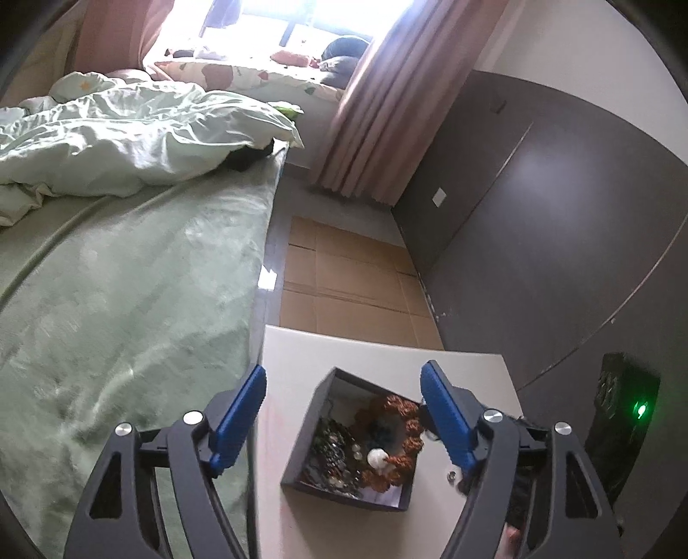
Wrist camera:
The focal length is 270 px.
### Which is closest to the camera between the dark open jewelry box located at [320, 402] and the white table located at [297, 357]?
The dark open jewelry box

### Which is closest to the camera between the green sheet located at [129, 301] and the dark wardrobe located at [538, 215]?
The green sheet

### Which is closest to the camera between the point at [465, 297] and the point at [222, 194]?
The point at [222, 194]

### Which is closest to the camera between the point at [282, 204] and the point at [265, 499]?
The point at [265, 499]

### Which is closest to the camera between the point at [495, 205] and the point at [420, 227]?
The point at [495, 205]

